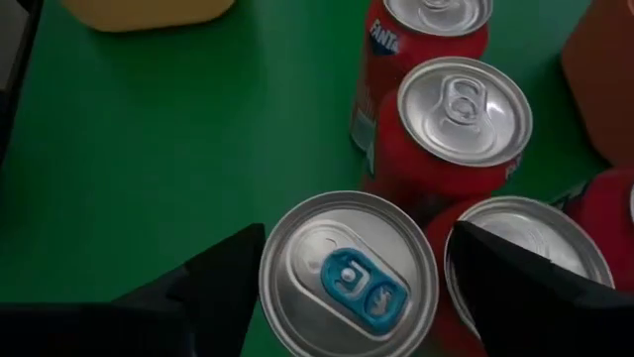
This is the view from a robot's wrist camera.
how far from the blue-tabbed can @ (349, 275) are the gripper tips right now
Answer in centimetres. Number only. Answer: 2.6
